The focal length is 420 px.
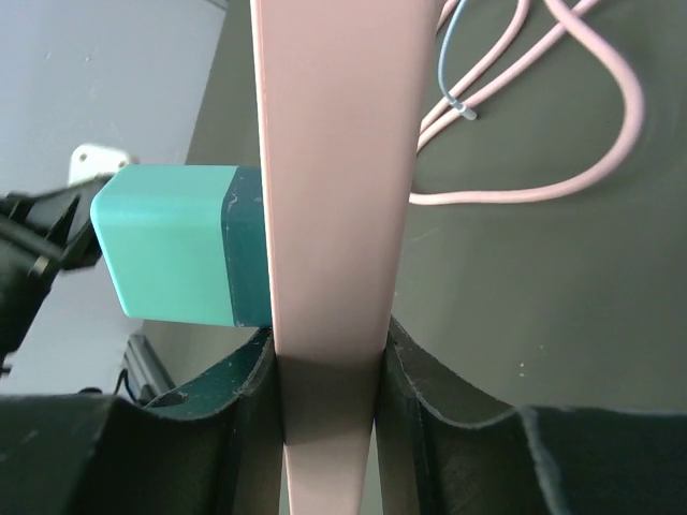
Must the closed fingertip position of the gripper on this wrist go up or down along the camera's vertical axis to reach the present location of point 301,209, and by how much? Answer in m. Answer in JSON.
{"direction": "up", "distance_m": 0.030}

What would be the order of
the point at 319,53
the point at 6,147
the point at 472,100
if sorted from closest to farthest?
1. the point at 319,53
2. the point at 472,100
3. the point at 6,147

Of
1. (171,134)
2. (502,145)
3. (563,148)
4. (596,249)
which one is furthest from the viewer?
(171,134)

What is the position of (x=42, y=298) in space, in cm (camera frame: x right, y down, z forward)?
(-28.1, 3.5, 38.8)

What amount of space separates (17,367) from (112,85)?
0.573 metres

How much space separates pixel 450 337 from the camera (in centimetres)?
27.2

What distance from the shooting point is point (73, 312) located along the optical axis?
32.93 inches

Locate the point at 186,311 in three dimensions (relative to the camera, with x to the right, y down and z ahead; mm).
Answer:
(-47, 15, 126)

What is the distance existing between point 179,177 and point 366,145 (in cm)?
7.1

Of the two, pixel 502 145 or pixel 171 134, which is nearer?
pixel 502 145

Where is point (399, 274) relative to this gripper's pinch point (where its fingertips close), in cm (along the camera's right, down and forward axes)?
(4.6, -1.0, 16.8)

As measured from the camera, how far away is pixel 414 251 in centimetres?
31.0

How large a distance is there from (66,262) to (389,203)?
0.367 metres

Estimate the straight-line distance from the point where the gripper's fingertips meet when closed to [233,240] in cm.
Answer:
5.1

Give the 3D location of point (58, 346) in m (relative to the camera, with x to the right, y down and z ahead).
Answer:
(-0.571, 0.170, 0.833)

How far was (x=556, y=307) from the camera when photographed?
0.223 m

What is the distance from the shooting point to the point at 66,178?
784mm

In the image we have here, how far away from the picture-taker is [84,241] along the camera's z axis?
0.362 meters

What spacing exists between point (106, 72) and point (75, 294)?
43.4cm

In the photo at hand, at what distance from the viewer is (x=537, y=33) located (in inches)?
10.37

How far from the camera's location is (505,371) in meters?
0.239

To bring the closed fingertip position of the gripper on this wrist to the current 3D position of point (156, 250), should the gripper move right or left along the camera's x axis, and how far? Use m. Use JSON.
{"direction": "left", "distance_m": 0.048}

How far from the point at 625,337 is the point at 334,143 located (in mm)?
190

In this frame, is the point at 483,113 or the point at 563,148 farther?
the point at 483,113

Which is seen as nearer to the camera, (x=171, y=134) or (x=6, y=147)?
(x=6, y=147)

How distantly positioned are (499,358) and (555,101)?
155 millimetres

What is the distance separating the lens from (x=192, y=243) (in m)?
0.114
